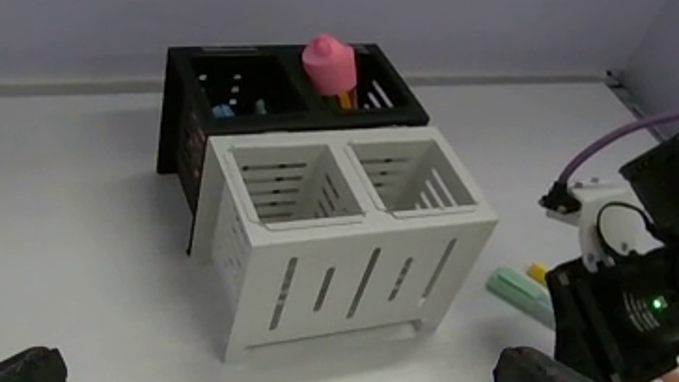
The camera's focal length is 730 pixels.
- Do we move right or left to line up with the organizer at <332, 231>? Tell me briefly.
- Easy: right.
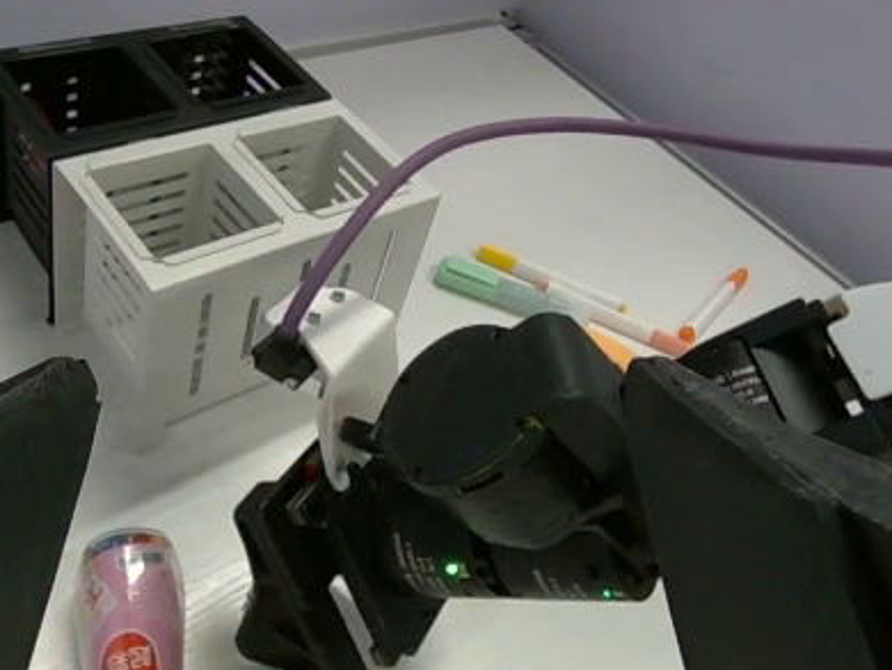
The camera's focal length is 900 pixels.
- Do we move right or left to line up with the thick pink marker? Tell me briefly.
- Easy: left.
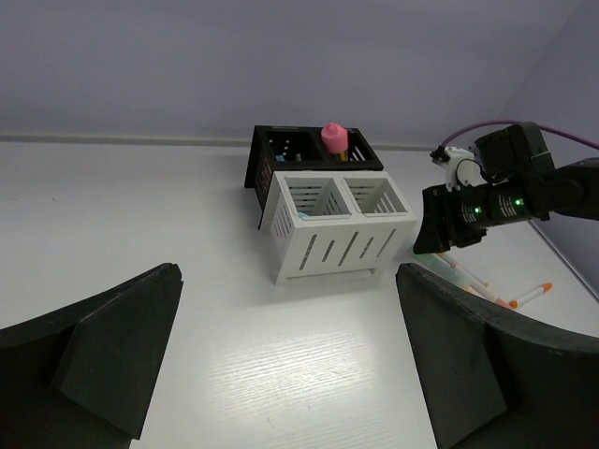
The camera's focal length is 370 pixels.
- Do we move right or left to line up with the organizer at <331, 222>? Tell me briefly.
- Easy: right.
